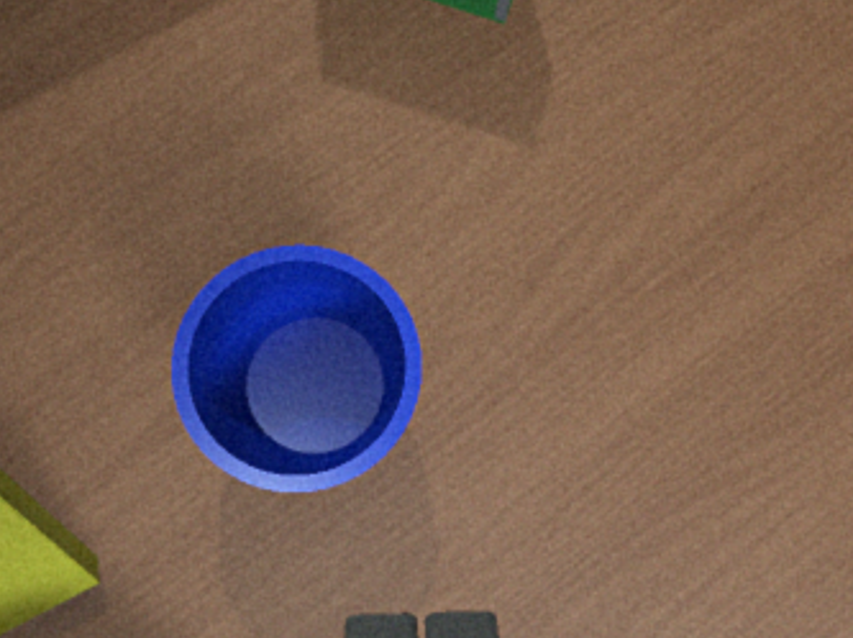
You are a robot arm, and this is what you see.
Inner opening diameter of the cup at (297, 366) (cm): 4.3
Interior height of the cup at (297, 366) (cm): 3.1
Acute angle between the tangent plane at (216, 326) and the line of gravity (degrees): 6
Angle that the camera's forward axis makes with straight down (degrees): 12
